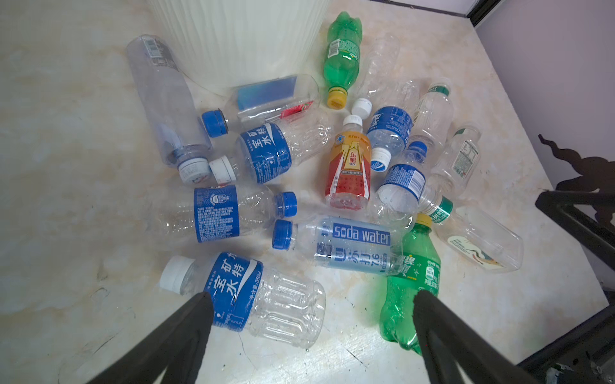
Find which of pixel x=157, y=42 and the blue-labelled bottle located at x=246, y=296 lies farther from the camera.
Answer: Pixel x=157, y=42, by depth.
